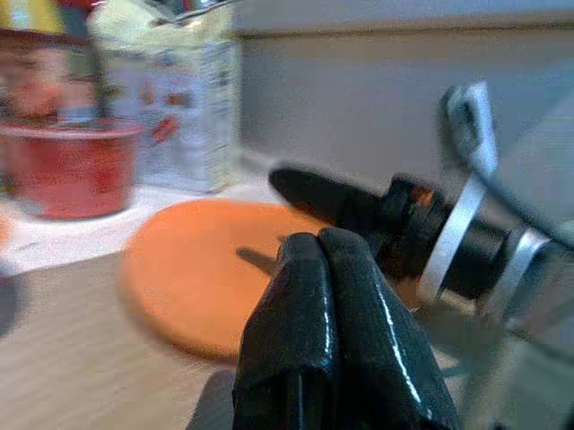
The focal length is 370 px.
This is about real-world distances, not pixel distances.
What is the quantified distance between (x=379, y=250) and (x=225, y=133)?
0.29 m

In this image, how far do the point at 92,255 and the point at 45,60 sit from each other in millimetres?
187

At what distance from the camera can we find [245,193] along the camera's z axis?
1.498ft

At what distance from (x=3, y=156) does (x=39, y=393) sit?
8.55 inches

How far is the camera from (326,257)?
8.1cm

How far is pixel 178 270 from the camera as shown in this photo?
0.25 metres

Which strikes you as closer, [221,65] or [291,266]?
[291,266]

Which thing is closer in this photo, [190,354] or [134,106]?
[190,354]

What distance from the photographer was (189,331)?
7.72 inches

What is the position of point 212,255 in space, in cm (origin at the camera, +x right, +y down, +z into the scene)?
(-5.8, 3.0, 27.3)

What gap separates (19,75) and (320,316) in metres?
0.36

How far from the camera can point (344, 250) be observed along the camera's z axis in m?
0.08

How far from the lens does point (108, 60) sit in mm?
373

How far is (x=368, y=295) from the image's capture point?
0.07 metres

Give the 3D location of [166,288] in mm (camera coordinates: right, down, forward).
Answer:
(-77, 46, 227)

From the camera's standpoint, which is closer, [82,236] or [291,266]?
[291,266]

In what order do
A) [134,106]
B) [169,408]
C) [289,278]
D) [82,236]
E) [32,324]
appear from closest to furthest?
1. [289,278]
2. [169,408]
3. [32,324]
4. [82,236]
5. [134,106]

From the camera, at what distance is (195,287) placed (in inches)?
9.18

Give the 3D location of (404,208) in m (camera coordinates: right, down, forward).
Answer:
(0.064, -0.004, 0.204)

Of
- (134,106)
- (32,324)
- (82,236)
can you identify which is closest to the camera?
(32,324)

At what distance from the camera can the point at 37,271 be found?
23.8cm

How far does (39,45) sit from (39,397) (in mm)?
295

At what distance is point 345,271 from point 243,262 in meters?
0.21
